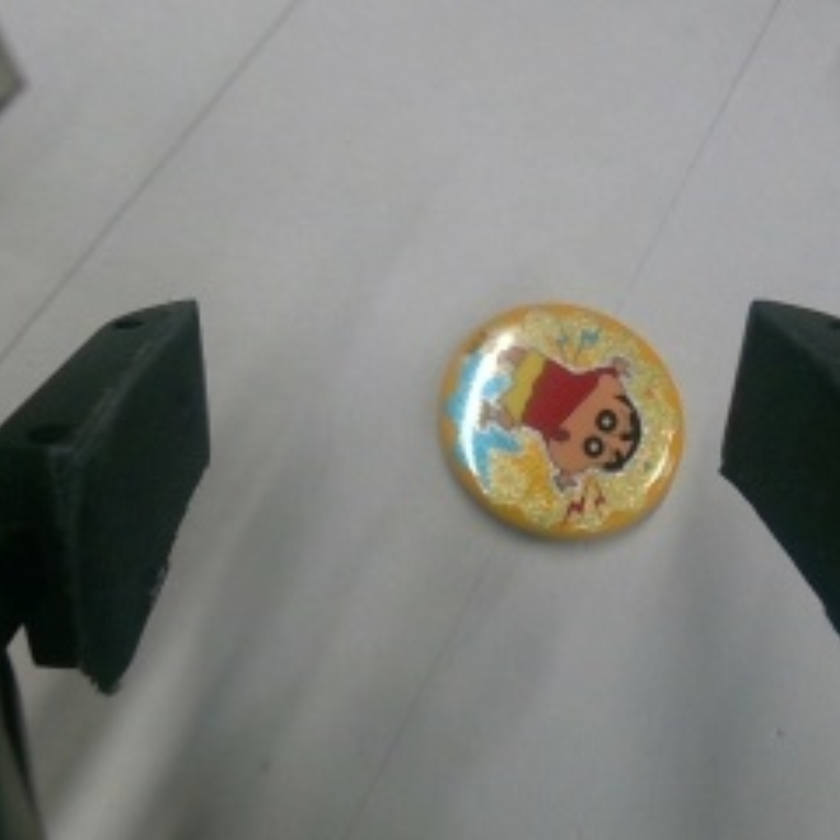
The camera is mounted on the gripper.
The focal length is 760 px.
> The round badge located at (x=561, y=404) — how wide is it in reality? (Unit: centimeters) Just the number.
4.3
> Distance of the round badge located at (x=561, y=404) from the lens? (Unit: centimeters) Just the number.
13.4
